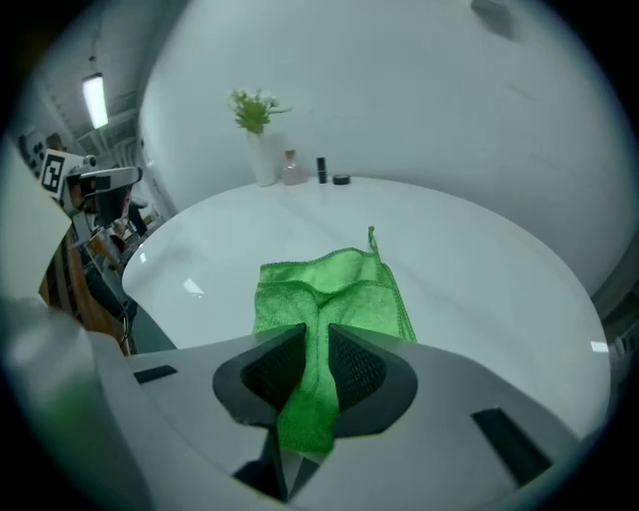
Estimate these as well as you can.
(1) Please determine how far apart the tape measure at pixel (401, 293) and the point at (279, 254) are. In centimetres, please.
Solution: not found
